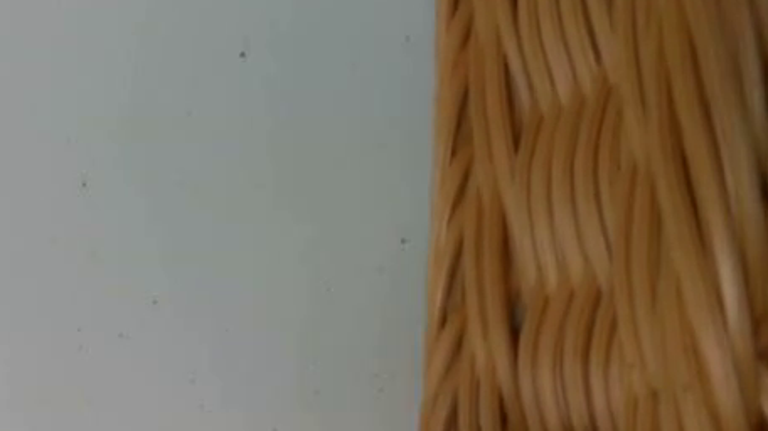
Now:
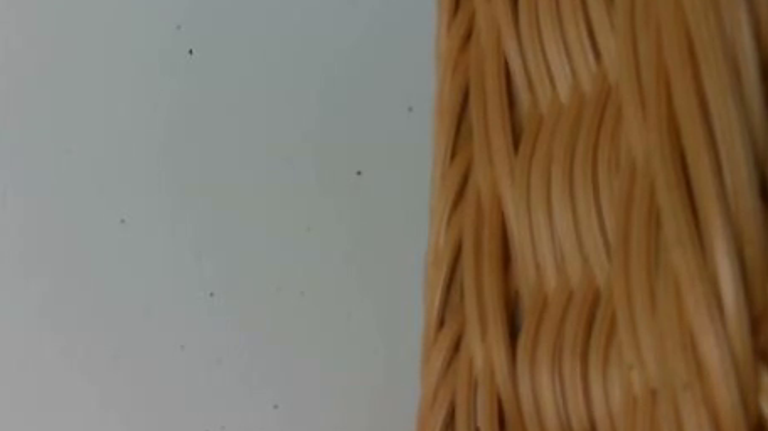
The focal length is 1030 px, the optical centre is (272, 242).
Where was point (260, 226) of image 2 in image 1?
[143, 103]
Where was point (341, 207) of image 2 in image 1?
[230, 84]
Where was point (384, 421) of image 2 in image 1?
[277, 306]
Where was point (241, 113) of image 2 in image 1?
out of view
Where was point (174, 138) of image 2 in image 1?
[47, 6]
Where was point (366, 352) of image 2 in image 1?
[258, 236]
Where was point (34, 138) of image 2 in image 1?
out of view
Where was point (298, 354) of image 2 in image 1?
[186, 238]
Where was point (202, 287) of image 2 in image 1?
[82, 167]
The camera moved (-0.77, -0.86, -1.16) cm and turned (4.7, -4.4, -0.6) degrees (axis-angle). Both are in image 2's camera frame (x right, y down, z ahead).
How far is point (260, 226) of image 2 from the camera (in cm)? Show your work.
Match in image 1: (143, 103)
Lens distortion: small
Corrected for the turn = (143, 103) rotated by (-4.7, 4.4, 0.6) degrees = (224, 188)
Shift in y = 188 − 226 = -38 px
Pixels from centre = 188 − 242 = -54 px
Depth = (focal length × move down − pixels from centre × move ahead) ÷ shift = (1030 × (-0.86) − (-54) × (-1.16)) ÷ (-38) = (-885.8 − 62.64) ÷ (-38) = -948.44 ÷ (-38) = 25.0 cm
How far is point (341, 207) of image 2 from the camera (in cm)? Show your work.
Match in image 1: (230, 84)
Lens distortion: small
Corrected for the turn = (230, 84) rotated by (-4.7, 4.4, 0.6) degrees = (310, 170)
Shift in y = 170 − 207 = -37 px
Pixels from centre = 170 − 242 = -72 px
Depth = (focal length × move down − pixels from centre × move ahead) ÷ shift = (1030 × (-0.86) − (-72) × (-1.16)) ÷ (-37) = (-885.8 − 83.52) ÷ (-37) = -969.32 ÷ (-37) = 26.2 cm
